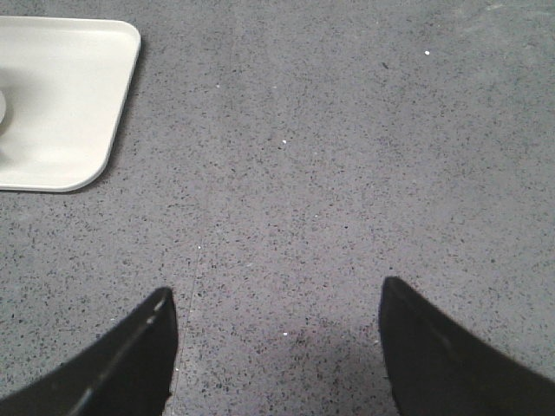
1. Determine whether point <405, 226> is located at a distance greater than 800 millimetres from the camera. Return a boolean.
False
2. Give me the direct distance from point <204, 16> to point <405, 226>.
334 millimetres.
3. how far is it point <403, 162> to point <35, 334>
328 millimetres.
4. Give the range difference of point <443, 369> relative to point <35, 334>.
-230 millimetres.
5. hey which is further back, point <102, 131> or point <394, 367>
Point <102, 131>.
